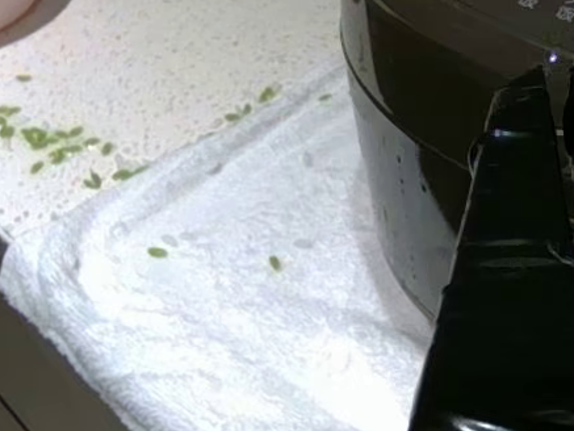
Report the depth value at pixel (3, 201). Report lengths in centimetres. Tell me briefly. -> About 46.3 cm.
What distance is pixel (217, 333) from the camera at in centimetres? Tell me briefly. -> 37.8 cm from the camera.
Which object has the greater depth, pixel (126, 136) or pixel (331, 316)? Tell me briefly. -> Pixel (126, 136).
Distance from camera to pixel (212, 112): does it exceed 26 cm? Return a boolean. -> true
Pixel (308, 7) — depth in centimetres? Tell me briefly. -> Roughly 53.4 cm from the viewpoint.
